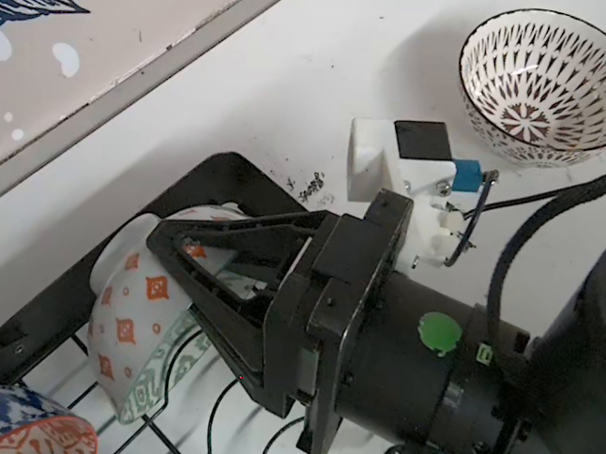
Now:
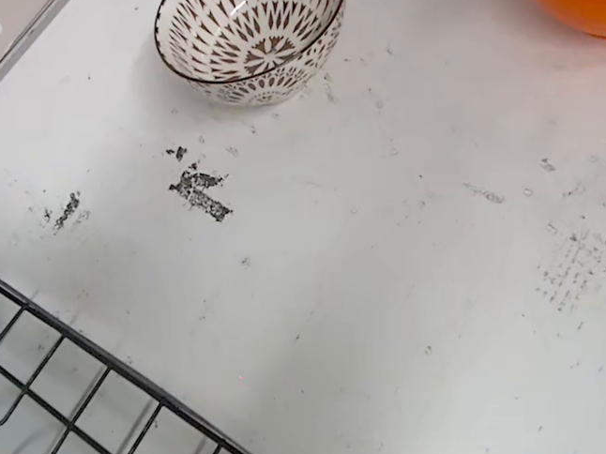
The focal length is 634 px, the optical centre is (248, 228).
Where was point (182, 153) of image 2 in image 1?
hidden
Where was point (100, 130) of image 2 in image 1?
[345, 122]
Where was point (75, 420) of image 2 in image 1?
hidden
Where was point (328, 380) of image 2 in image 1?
hidden
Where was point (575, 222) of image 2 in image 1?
out of view
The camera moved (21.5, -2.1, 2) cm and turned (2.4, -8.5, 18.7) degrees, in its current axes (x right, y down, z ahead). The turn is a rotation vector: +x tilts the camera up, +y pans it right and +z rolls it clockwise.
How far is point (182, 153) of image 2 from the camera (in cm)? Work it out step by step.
Same point in image 1: hidden, so can't triangulate
Depth by eye: about 40.2 cm
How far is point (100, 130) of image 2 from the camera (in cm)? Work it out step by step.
Same point in image 1: (345, 122)
Lens distortion: small, but non-square pixels can throw off triangulation
Depth by eye: about 43.4 cm
